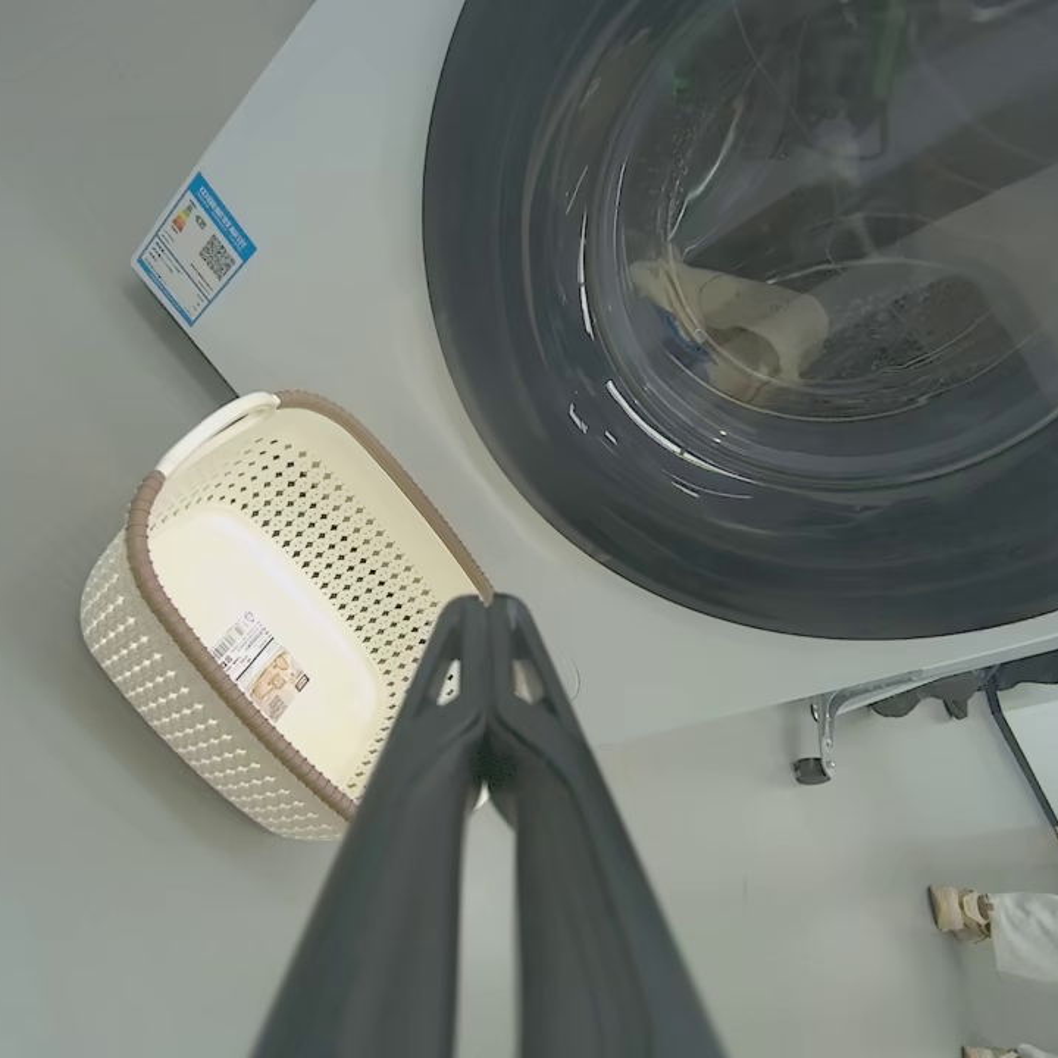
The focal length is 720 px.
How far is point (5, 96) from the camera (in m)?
0.627
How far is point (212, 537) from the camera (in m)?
0.571
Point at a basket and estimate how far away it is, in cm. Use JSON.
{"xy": [284, 567], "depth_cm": 59.1}
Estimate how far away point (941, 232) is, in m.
0.398
